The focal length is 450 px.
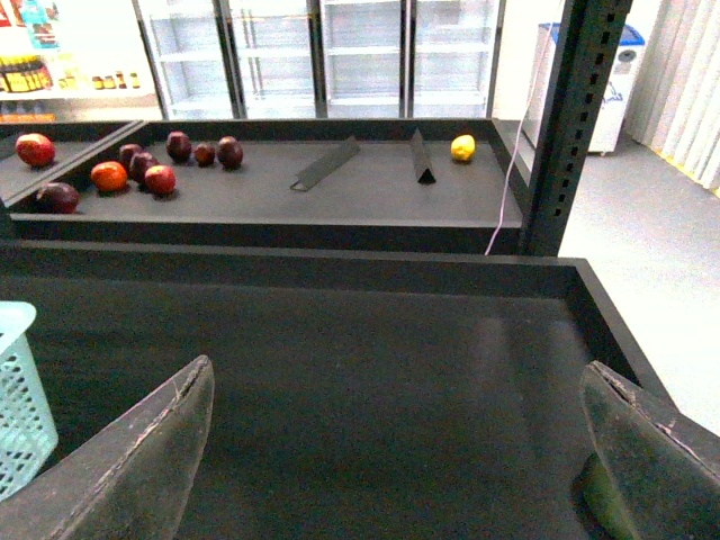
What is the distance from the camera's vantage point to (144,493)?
0.239 feet

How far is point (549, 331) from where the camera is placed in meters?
0.702

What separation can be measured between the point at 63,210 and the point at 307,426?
0.920 meters

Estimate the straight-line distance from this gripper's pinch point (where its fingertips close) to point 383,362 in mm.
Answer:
562

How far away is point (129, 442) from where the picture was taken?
0.071 m

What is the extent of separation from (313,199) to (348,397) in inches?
25.10

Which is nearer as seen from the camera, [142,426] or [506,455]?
[142,426]

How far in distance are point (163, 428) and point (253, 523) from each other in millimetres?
453

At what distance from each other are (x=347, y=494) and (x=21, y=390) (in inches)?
14.41

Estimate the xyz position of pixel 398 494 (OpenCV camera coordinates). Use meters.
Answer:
(0.042, 0.238, 0.483)

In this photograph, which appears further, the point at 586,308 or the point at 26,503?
the point at 586,308

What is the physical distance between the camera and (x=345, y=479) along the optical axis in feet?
1.636

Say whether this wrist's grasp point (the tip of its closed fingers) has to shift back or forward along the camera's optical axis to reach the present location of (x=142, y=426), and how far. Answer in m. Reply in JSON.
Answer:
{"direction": "back", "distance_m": 0.026}

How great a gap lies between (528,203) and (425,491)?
51.5 cm

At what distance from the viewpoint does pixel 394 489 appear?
1.599 feet

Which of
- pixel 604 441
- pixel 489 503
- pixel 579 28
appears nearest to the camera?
pixel 604 441

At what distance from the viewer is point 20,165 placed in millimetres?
1419

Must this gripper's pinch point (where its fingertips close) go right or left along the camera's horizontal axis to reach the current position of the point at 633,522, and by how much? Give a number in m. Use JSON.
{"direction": "right", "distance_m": 0.045}

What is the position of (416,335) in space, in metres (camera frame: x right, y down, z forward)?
(0.088, 0.094, 0.700)

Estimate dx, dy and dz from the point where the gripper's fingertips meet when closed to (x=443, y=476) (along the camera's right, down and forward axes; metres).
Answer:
(0.086, 0.203, 0.400)

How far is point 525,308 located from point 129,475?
0.752 metres

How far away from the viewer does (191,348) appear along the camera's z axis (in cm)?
68.3

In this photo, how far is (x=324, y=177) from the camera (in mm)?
1242

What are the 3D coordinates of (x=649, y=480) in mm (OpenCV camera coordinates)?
(52, 37, 80)

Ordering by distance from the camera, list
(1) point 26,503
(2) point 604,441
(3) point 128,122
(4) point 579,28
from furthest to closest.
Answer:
(3) point 128,122 → (4) point 579,28 → (2) point 604,441 → (1) point 26,503

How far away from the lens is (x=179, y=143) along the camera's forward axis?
1.366m

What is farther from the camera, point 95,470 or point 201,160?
point 201,160
